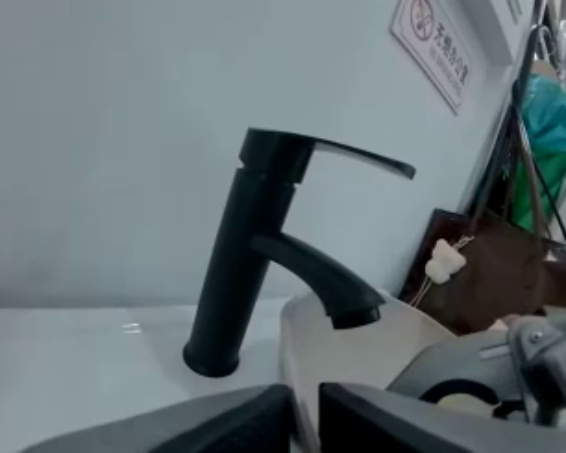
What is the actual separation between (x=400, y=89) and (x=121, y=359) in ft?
1.423

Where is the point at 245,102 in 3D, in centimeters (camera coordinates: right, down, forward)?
(-3.5, -11.3, 24.6)

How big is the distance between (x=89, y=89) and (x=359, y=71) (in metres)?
0.274

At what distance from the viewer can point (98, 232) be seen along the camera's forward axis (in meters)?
0.210

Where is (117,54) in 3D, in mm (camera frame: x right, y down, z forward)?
(-120, -125, 174)

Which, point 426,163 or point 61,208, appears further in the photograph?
point 426,163

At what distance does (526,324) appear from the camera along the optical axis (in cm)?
10.1

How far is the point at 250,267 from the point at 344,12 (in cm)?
28.8

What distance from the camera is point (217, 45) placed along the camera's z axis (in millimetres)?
212

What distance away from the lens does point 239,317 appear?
0.582 feet

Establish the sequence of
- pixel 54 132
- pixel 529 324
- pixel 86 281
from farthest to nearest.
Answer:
1. pixel 86 281
2. pixel 54 132
3. pixel 529 324

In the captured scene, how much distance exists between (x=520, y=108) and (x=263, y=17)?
0.586m

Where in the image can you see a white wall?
(50, 26)

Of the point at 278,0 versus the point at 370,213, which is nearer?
the point at 278,0

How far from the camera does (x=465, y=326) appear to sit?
41.8 cm

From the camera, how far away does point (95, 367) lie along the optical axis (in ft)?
0.522

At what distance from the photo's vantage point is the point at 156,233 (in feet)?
0.792

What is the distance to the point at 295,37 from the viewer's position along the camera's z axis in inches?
9.69
